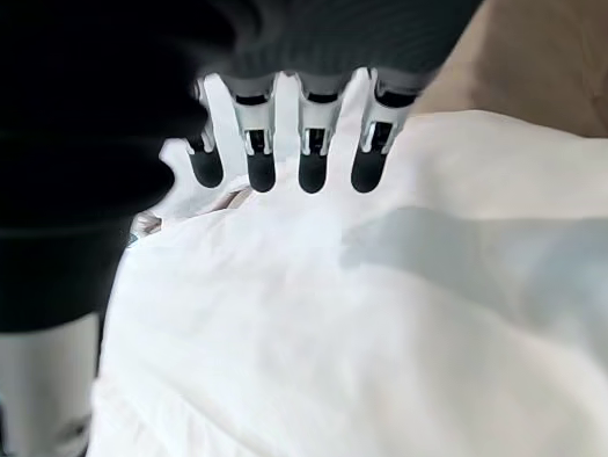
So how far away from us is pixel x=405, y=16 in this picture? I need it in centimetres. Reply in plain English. The camera is separated from pixel x=405, y=16 by 6.5 centimetres.
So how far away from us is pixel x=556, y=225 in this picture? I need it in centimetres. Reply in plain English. The camera is separated from pixel x=556, y=225 by 13.2 centimetres.
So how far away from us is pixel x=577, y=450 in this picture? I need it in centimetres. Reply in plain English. The camera is separated from pixel x=577, y=450 by 9.9 centimetres.
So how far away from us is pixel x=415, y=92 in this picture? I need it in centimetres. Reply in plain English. The camera is separated from pixel x=415, y=92 by 10.5 centimetres.
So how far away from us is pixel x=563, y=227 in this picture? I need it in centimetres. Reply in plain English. The camera is separated from pixel x=563, y=227 by 12.9 centimetres.
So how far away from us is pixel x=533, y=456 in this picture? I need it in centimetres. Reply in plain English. The camera is separated from pixel x=533, y=456 by 10.3 centimetres.
